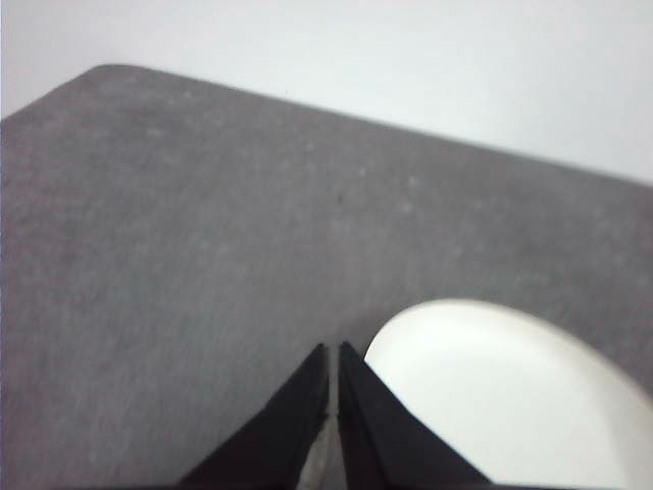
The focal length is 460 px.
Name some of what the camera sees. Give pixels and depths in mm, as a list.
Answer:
- desk [185,256]: 357 mm
- white plate [510,399]: 313 mm

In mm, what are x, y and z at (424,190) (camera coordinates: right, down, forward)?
(112, -68, 570)

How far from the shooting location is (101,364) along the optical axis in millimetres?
262

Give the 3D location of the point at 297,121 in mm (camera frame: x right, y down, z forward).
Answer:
(-53, -177, 663)

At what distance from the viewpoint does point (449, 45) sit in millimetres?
676

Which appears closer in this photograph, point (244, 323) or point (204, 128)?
point (244, 323)

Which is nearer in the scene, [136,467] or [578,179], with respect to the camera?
[136,467]

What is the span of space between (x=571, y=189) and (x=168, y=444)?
2.168 ft

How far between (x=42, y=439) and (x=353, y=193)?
37.1 cm

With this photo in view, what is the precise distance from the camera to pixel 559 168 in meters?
0.761

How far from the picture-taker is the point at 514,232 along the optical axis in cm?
53.2

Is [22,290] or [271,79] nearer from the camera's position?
[22,290]

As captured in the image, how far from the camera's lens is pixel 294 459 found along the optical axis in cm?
7.3

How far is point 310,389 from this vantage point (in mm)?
95

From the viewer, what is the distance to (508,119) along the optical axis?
73.8 centimetres

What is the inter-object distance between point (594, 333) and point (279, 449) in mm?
405

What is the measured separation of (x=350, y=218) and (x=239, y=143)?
18.6cm

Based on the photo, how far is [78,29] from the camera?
0.644 meters
